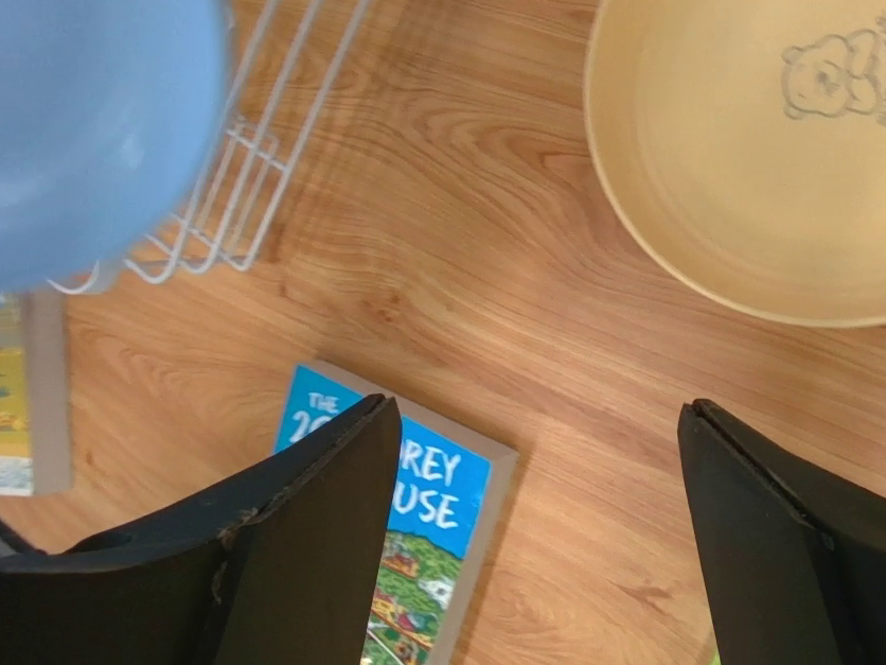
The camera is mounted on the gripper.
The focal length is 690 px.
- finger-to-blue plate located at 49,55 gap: 142 mm
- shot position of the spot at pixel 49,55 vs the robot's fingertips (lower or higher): Higher
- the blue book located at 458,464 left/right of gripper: Left
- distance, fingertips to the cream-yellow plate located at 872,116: 211 mm
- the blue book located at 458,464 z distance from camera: 322 mm
